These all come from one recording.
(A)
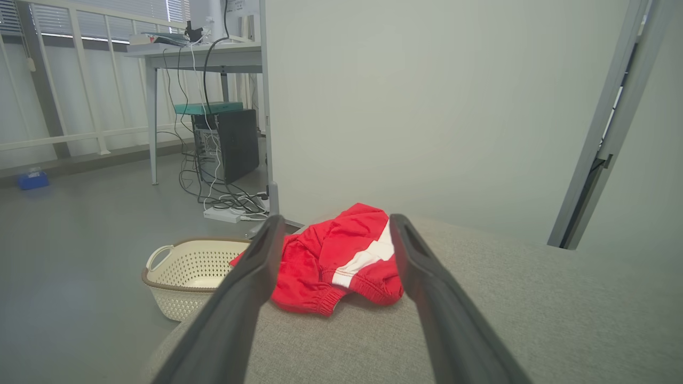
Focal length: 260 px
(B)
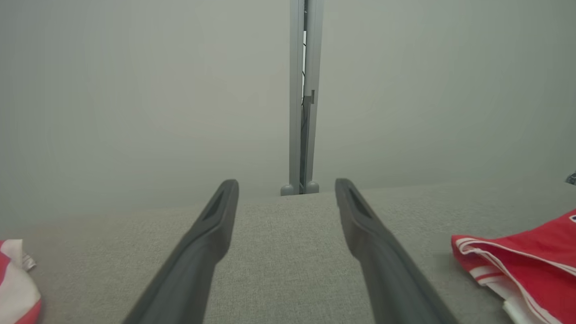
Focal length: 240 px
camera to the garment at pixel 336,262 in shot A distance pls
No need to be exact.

About 0.3 m.

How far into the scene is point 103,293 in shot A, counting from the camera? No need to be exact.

About 0.8 m.

